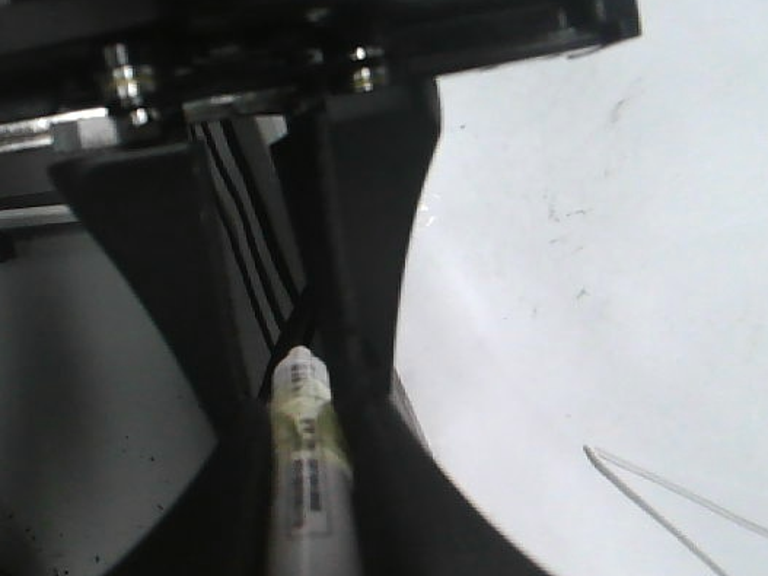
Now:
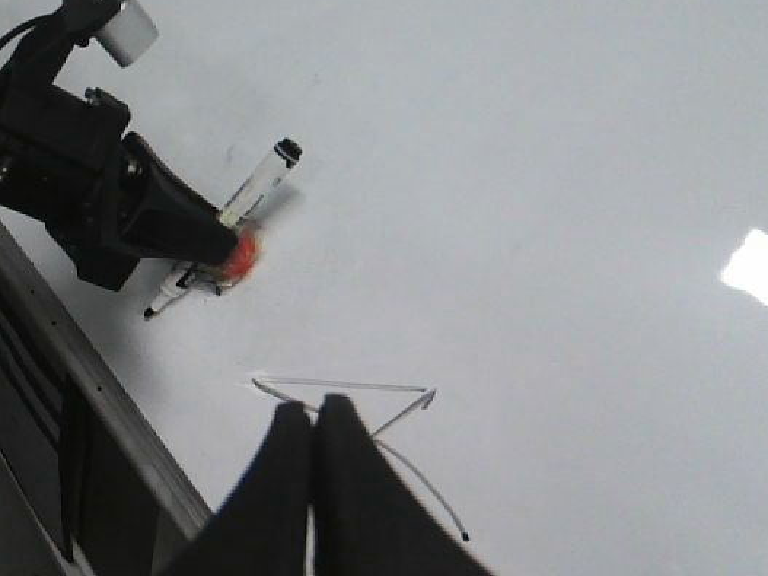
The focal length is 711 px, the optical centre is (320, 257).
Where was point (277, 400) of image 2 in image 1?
[618, 492]
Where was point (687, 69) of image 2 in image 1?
out of view
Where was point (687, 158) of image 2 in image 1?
out of view
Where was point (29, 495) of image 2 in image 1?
hidden
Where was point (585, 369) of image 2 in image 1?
out of view
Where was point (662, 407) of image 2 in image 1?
out of view
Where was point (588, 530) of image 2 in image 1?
out of view
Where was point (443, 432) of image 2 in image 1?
out of view
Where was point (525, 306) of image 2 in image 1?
out of view
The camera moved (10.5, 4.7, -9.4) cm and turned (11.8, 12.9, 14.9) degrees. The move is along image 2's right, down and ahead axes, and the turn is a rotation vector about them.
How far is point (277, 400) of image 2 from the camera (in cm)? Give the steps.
Match in image 1: (618, 492)
Lens distortion: small
Corrected for the turn = (618, 492) rotated by (-11.8, -12.9, -14.9) degrees = (528, 574)
Shift in x = 528 - 277 = 251 px
Pixels from centre = 528 - 320 = 208 px
Depth = (focal length · move right - pixels from centre · move ahead) / shift = (711 · 10.5 - 208 · (-9.4)) / 251 = (7465.5 - (-1955.2)) / 251 = 9420.7 / 251 = 37.5 cm
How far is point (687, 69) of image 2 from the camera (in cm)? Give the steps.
Match in image 1: out of view, so can't triangulate
Depth ≈ 35.4 cm
